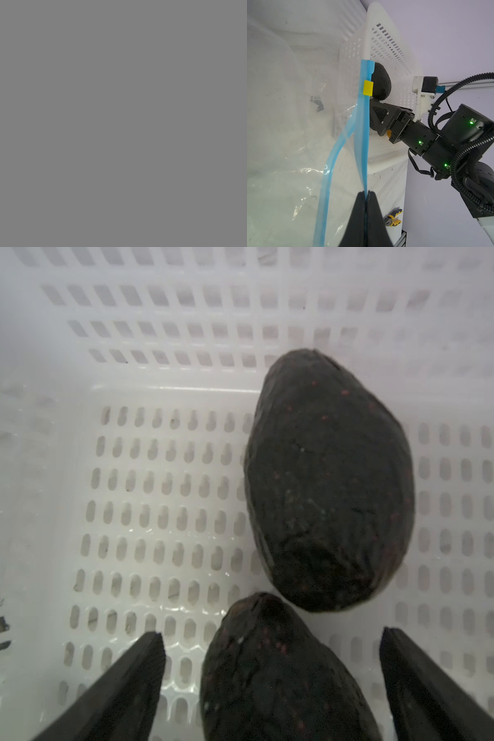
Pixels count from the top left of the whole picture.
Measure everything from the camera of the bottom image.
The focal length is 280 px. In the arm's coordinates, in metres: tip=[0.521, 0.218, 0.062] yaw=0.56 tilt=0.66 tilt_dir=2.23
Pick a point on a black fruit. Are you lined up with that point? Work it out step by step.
Black fruit: pixel (276, 684)
Going straight down, the gripper lands at: (265, 644)
Error right in the image ≈ 0.004 m
Error up in the image ≈ -0.006 m
Image right, in the arm's axes = (cos(yaw), sin(yaw)) = (cos(0.56), sin(0.56)) = (0.847, 0.531)
Image up, in the arm's axes = (-sin(yaw), cos(yaw)) = (-0.531, 0.847)
Move = error right × image right + error up × image up = 0.004 × (0.847, 0.531) + (-0.006) × (-0.531, 0.847) = (0.007, -0.003) m
New position = tip + move = (0.521, 0.218) + (0.007, -0.003) = (0.528, 0.215) m
Distance to move = √(0.007² + (-0.003)²) = 0.008 m
Lined up (within 0.02 m)? 0.008 < 0.02, so yes
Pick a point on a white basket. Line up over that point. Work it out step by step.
White basket: pixel (156, 503)
Going straight down, the gripper lands at: (265, 644)
Error right in the image ≈ -0.057 m
Error up in the image ≈ 0.050 m
Image right, in the arm's axes = (cos(yaw), sin(yaw)) = (cos(0.56), sin(0.56)) = (0.847, 0.531)
Image up, in the arm's axes = (-sin(yaw), cos(yaw)) = (-0.531, 0.847)
Move = error right × image right + error up × image up = -0.057 × (0.847, 0.531) + 0.050 × (-0.531, 0.847) = (-0.075, 0.012) m
New position = tip + move = (0.521, 0.218) + (-0.075, 0.012) = (0.446, 0.230) m
Distance to move = √((-0.075)² + 0.012²) = 0.076 m
Lined up to begin with (within 0.02 m)? 0.076 ≥ 0.02, so no
